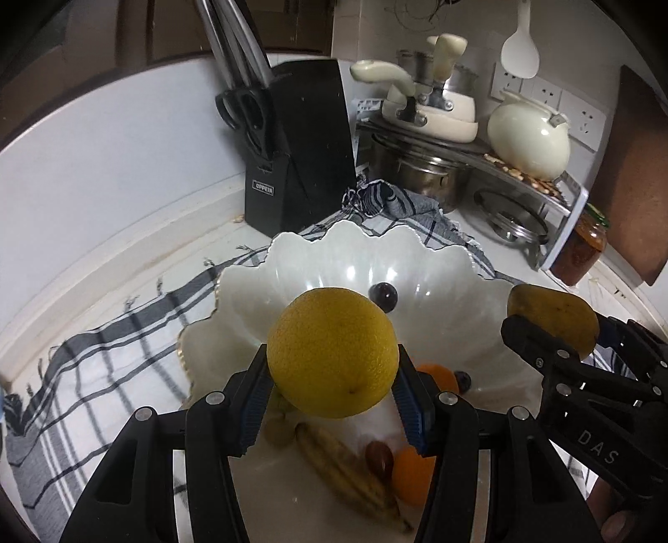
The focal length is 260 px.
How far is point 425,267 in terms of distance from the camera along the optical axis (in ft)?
0.821

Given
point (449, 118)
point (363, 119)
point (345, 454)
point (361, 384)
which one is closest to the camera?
point (361, 384)

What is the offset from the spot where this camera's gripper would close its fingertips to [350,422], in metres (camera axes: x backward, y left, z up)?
(-0.047, -0.015, -0.072)

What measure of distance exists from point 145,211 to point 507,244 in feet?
1.909

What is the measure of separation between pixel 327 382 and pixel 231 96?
10.88 inches

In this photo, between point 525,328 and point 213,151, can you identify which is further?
point 213,151

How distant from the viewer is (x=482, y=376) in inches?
7.72

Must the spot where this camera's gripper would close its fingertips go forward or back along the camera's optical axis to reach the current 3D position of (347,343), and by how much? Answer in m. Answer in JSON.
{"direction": "back", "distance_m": 0.047}

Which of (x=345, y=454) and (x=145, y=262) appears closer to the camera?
(x=345, y=454)

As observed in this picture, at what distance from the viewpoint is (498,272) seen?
0.313 metres

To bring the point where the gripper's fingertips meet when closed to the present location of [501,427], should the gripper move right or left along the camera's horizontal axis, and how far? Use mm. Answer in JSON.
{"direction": "right", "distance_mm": 54}

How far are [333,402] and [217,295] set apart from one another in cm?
13.5

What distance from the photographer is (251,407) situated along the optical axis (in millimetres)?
74

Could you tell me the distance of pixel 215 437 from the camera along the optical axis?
0.056m

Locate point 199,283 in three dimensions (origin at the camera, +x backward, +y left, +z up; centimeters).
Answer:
(-26.4, 14.9, 0.0)

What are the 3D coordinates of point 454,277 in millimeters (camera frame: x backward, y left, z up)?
(-239, -124, 7)

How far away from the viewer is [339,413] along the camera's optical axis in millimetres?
84

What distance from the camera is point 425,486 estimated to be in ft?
0.365

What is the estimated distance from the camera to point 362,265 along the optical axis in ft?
0.832

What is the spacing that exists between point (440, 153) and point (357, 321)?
0.371m

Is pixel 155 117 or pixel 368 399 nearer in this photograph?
pixel 368 399

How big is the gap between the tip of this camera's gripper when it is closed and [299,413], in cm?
7.4

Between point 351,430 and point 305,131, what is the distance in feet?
0.963

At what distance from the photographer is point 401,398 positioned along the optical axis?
0.282ft

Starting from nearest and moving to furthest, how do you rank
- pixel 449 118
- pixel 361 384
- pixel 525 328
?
1. pixel 361 384
2. pixel 525 328
3. pixel 449 118

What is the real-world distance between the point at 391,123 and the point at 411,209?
0.158 m

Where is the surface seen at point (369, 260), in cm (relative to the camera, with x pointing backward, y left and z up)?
(-25.4, -3.9, 2.4)
